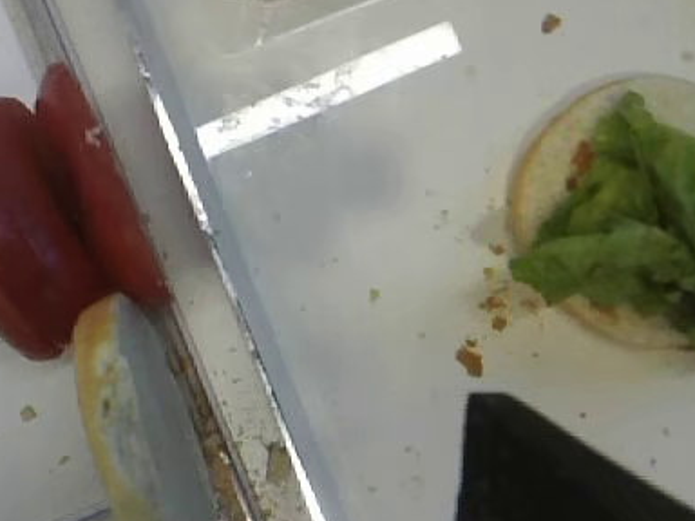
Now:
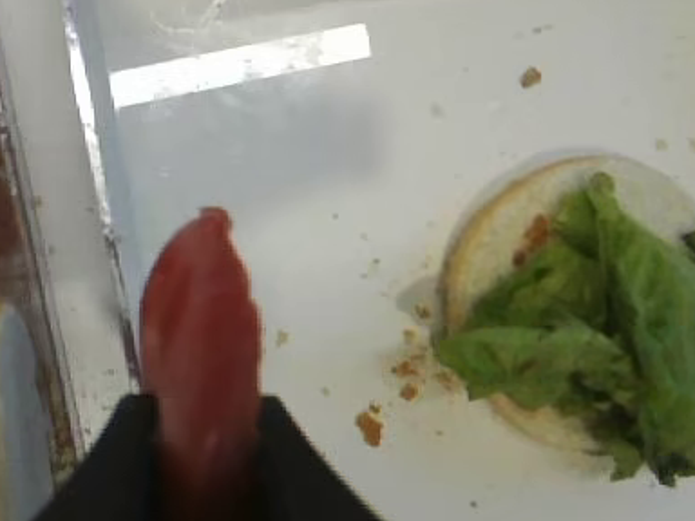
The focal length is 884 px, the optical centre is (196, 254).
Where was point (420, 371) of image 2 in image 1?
[506, 302]
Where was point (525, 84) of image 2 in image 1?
[547, 29]
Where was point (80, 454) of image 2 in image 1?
[222, 423]
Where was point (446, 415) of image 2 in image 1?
[538, 337]
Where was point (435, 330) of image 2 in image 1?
[510, 262]
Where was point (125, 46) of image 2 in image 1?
[195, 77]
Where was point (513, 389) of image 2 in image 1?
[586, 291]
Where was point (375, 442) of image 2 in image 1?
[478, 373]
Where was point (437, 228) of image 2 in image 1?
[494, 173]
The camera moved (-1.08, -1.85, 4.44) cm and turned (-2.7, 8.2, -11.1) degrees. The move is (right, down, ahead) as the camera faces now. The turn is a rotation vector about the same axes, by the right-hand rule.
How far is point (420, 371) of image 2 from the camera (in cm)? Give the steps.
In image 1: (506, 302)
Lens distortion: small
Corrected for the turn = (506, 302) rotated by (2.7, -8.2, 11.1) degrees = (360, 304)
Disparity in y = 304 − 371 = -67 px
Pixels from centre = 304 − 254 = 50 px
Depth = (focal length × move down − pixels from centre × move ahead) / disparity = (884 × (-1.85) − 50 × 4.44) / (-67) = (-1635.4 − 222) / (-67) = -1857.4 / (-67) = 27.7 cm
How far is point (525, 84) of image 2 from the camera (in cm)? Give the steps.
In image 1: (547, 29)
Lens distortion: small
Corrected for the turn = (547, 29) rotated by (2.7, -8.2, 11.1) degrees = (450, 54)
Disparity in x = 450 − 525 = -75 px
Pixels from centre = 450 − 196 = 254 px
Depth = (focal length × move right − pixels from centre × move ahead) / disparity = (884 × (-1.08) − 254 × 4.44) / (-75) = (-954.72 − 1127.76) / (-75) = -2082.48 / (-75) = 27.8 cm
